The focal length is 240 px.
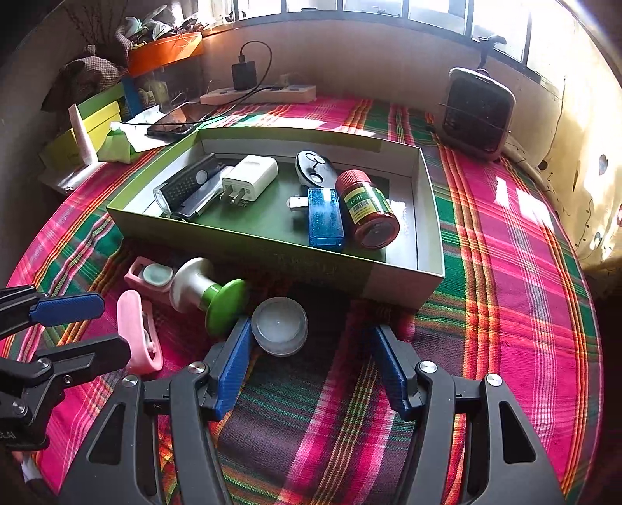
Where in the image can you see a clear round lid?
(279,325)

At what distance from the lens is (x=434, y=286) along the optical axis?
0.363 ft

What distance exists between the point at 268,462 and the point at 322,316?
0.085 m

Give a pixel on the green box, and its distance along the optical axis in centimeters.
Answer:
(272,249), 12.0 centimeters

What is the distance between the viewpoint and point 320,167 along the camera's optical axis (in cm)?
19.2

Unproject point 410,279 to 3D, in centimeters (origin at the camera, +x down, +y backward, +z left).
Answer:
(1.0, -11.2, -5.0)

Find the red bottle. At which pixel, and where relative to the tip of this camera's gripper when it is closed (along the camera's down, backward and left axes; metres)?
(367, 210), offset (-0.066, -0.008, -0.034)

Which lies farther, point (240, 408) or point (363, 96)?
point (363, 96)

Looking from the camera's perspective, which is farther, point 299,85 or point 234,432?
point 299,85

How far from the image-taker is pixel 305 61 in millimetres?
413

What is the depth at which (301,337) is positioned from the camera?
0.107 metres

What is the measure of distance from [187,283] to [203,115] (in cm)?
37.8

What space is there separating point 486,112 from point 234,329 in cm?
39.4

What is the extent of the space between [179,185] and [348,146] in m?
0.157

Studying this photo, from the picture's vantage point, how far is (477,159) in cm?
27.8

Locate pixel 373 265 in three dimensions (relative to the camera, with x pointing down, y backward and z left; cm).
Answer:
(0.2, -11.0, -3.0)

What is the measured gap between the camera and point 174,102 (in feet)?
1.532

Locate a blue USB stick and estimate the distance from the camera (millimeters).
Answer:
[325, 218], 156 millimeters

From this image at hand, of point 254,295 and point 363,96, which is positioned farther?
point 363,96

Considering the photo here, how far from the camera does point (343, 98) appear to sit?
0.422 metres

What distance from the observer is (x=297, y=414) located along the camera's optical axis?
9.8 centimetres
